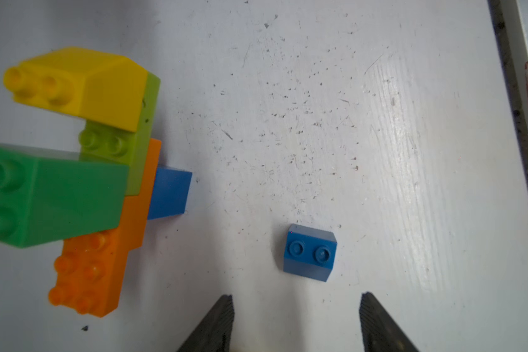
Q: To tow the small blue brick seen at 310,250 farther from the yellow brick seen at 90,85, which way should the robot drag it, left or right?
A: right
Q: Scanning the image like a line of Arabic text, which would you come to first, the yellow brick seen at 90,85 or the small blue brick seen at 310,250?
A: the small blue brick
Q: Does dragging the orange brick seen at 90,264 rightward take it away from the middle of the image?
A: no
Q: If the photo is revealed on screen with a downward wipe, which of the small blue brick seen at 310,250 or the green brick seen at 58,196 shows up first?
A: the green brick
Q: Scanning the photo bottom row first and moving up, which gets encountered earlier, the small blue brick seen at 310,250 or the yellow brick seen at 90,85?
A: the small blue brick
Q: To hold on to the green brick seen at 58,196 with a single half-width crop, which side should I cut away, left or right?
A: right
